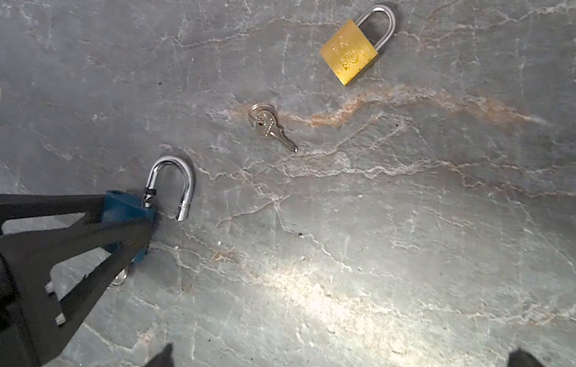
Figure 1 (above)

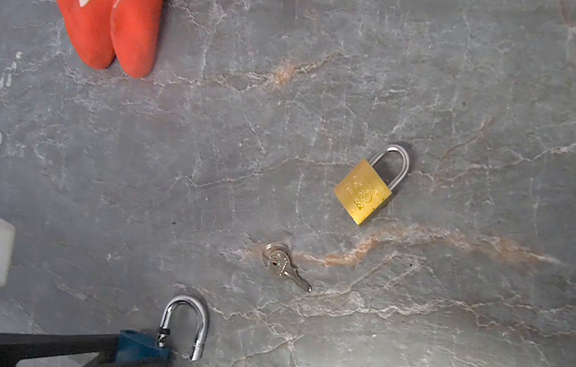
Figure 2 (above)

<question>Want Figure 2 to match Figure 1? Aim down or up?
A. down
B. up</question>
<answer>A.</answer>
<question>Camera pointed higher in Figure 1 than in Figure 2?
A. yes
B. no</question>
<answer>B.</answer>
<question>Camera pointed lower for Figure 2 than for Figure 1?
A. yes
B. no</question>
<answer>B.</answer>
